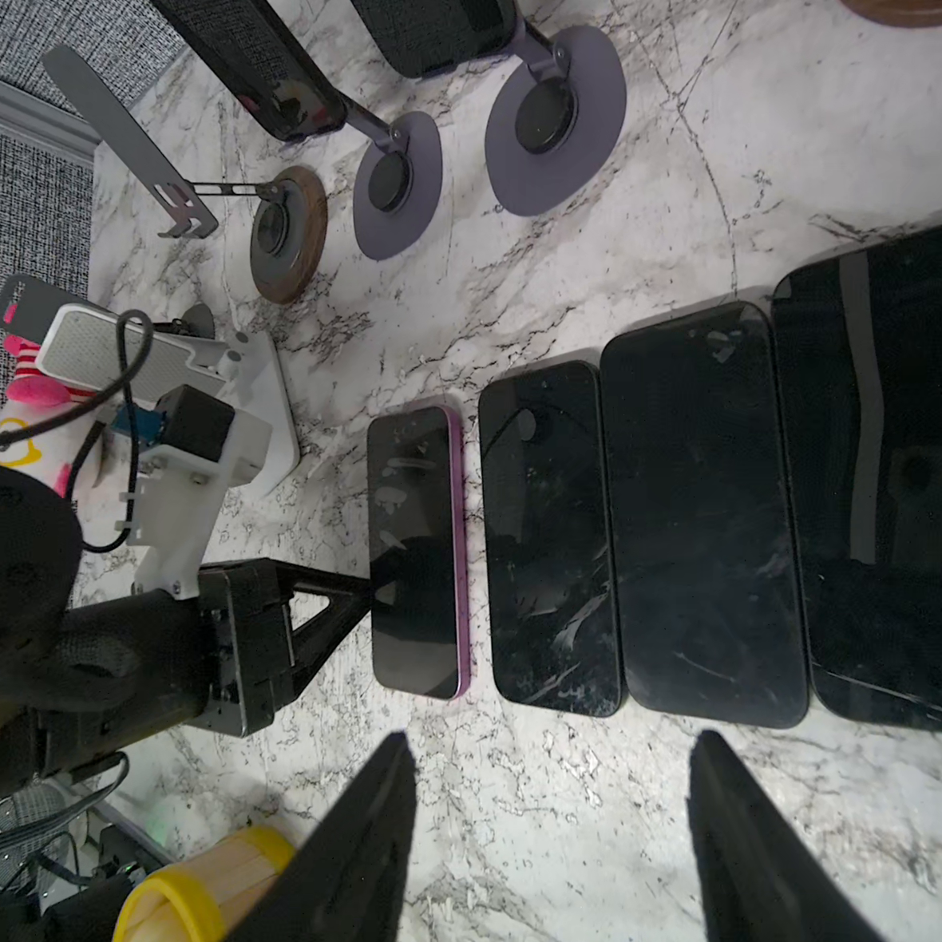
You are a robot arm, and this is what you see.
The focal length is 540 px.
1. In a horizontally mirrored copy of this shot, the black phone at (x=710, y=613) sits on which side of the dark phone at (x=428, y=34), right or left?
left
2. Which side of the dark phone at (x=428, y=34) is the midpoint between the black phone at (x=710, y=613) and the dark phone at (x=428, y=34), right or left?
right
